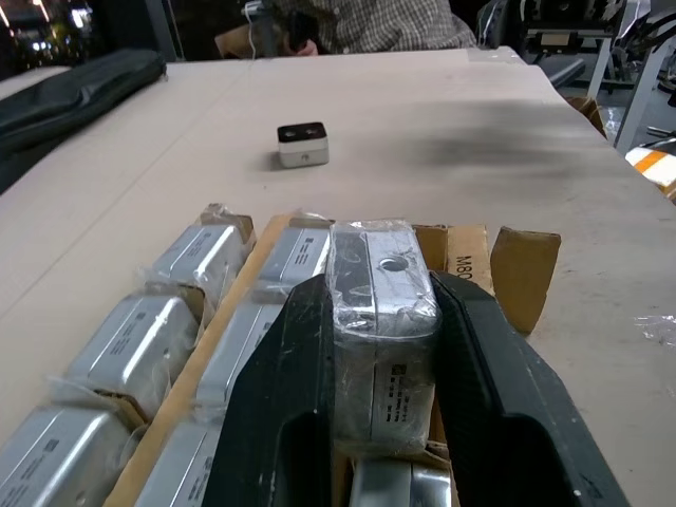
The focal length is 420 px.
In the depth comparison of the cameras at x=379, y=318 and pixel x=218, y=266, the closer one is the cameras at x=379, y=318.
In the depth comparison of pixel x=119, y=362 and pixel x=430, y=345, the closer one is pixel x=430, y=345.
In the depth comparison of pixel x=14, y=278 and pixel x=274, y=251, the closer one is pixel x=274, y=251.
In the depth comparison of pixel x=163, y=163 and pixel x=414, y=474, the closer one is pixel x=414, y=474.
The estimated distance from the cameras at x=379, y=318 to pixel x=218, y=266 is 11.3 cm.
The direct distance between pixel x=163, y=163 and pixel x=14, y=278 works out to 16.2 cm.
